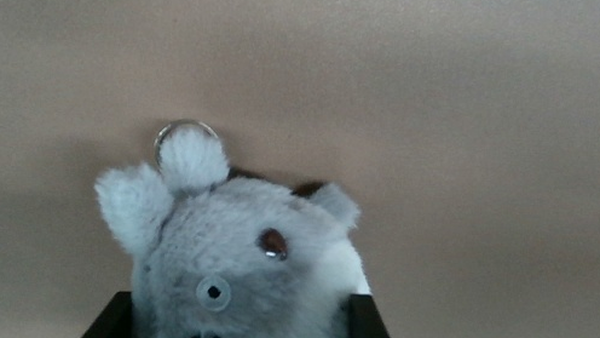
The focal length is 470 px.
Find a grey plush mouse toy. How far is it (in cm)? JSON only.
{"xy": [248, 267], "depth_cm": 13.6}
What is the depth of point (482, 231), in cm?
20.7
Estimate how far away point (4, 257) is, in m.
0.17
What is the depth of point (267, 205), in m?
0.15
